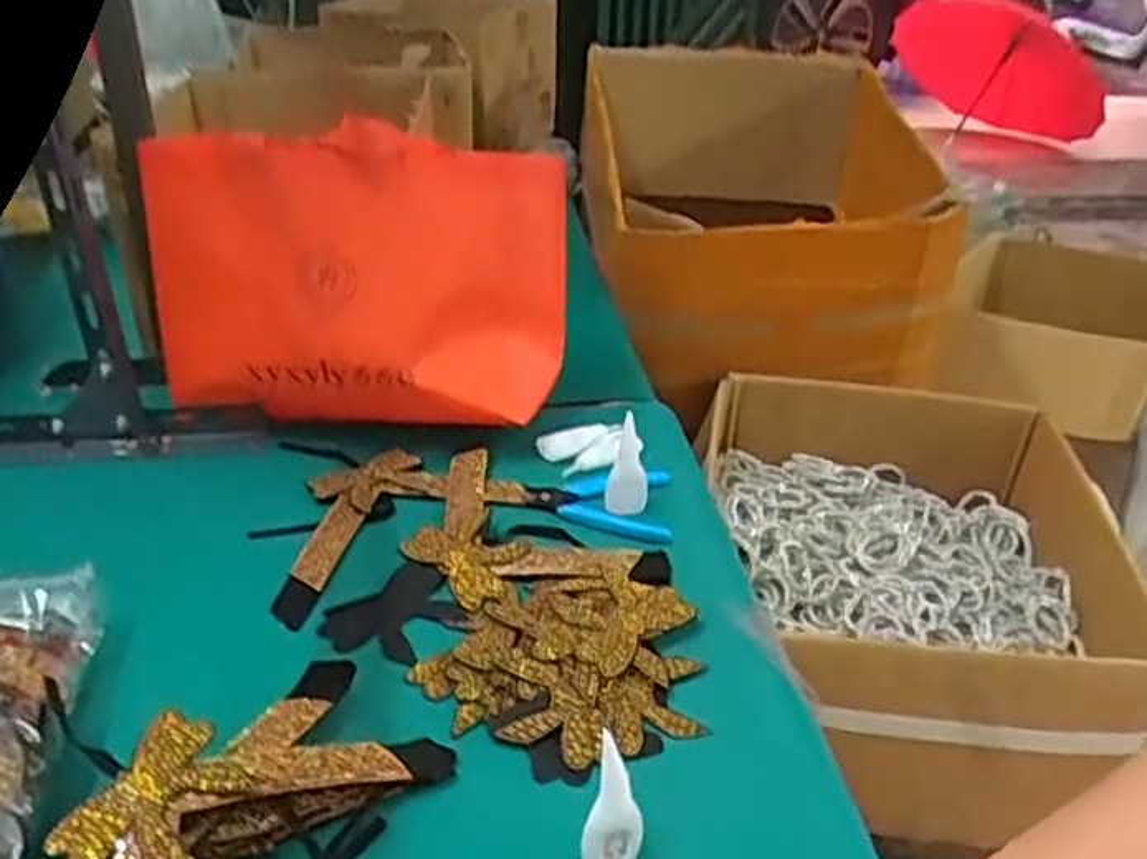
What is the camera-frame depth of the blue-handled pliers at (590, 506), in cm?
80.9
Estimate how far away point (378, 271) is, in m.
0.756
